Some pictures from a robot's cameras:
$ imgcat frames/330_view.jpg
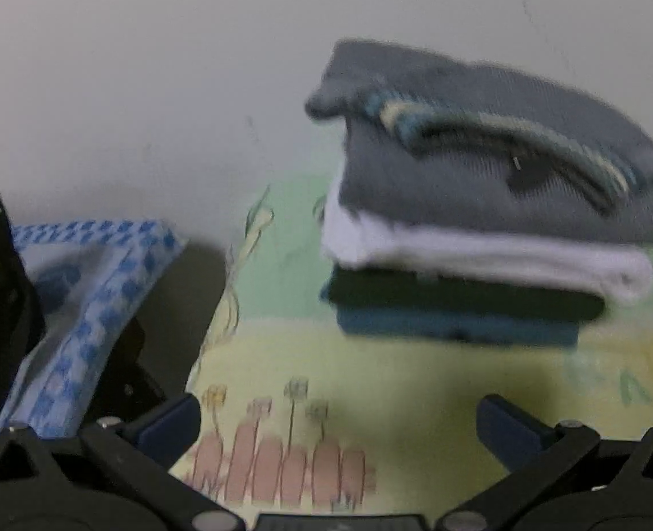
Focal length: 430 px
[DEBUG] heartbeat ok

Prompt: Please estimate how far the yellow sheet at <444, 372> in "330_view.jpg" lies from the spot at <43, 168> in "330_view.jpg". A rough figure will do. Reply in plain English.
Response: Around 60 centimetres.

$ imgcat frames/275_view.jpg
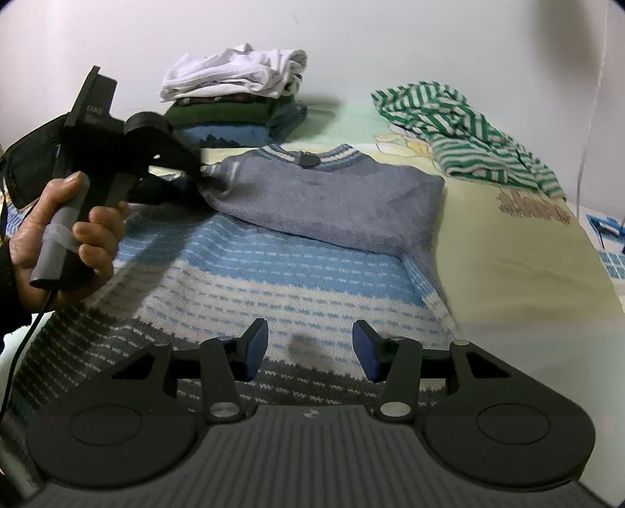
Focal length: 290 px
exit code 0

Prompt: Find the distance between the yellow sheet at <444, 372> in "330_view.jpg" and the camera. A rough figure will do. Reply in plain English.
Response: It's about 30 centimetres away.

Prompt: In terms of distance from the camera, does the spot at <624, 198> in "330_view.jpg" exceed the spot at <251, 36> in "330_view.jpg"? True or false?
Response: false

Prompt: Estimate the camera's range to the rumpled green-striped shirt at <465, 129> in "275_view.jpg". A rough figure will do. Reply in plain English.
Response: Around 41 centimetres.

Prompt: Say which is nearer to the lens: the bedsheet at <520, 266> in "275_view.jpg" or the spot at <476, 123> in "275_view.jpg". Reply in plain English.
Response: That's the bedsheet at <520, 266> in "275_view.jpg".

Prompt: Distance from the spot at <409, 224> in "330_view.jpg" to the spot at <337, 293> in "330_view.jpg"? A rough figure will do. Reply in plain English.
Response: Just about 7 centimetres.

